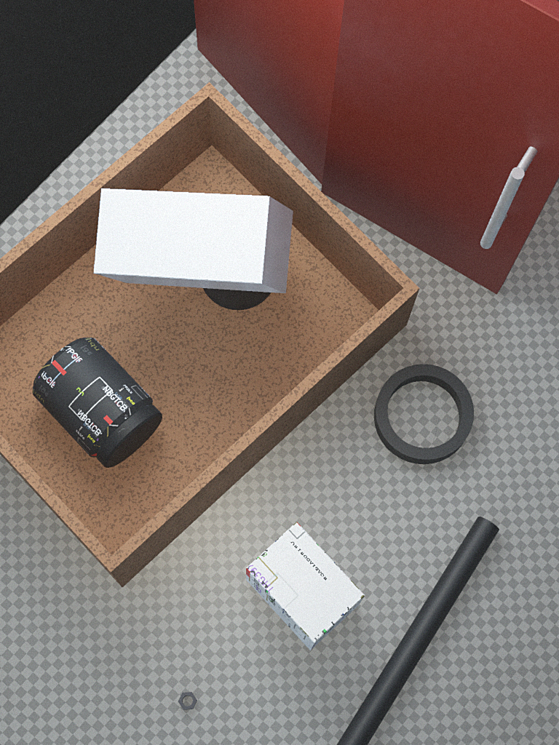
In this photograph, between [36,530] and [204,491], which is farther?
[36,530]

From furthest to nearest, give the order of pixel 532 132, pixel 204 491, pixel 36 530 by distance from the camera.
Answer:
pixel 36 530 → pixel 204 491 → pixel 532 132

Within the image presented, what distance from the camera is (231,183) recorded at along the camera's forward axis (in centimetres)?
153.0

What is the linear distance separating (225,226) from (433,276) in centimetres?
30.1

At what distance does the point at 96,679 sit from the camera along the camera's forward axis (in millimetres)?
1393

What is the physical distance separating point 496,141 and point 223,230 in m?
0.260

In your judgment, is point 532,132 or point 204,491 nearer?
point 532,132

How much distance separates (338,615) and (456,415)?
10.48 inches

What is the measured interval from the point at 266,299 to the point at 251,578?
1.004ft

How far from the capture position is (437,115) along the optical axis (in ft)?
4.024

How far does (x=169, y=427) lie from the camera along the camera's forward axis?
1.458m

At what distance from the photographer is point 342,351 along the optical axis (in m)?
1.361

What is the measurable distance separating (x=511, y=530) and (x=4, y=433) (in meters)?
0.524

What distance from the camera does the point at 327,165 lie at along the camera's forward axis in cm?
145.7

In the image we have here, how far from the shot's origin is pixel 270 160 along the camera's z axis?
142.1 centimetres

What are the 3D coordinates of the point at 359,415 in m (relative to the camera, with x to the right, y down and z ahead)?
(0.083, 0.044, 1.468)

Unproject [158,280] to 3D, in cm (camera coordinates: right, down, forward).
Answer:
(-11.5, -8.7, 134.9)

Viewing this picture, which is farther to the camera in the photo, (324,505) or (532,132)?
(324,505)

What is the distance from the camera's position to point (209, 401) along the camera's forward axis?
57.72 inches

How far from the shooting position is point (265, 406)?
1466mm

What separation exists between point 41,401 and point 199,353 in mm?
174

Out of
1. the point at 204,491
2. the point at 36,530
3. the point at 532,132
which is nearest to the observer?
the point at 532,132

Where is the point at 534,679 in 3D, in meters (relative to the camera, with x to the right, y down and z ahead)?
(0.251, 0.303, 1.401)
